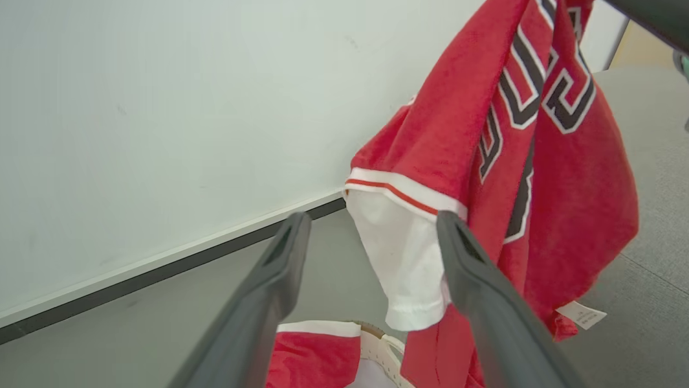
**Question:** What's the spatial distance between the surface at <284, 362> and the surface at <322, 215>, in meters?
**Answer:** 0.477 meters

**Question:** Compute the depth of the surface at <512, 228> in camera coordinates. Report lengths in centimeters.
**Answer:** Close to 16.2 centimeters.

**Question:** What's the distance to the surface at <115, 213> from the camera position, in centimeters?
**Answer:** 59.6 centimeters or so.

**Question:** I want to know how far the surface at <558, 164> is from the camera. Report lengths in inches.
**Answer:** Maybe 7.3 inches.

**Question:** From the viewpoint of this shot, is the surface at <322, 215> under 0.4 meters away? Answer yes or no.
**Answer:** No.

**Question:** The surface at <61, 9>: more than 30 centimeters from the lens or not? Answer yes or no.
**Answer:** Yes.

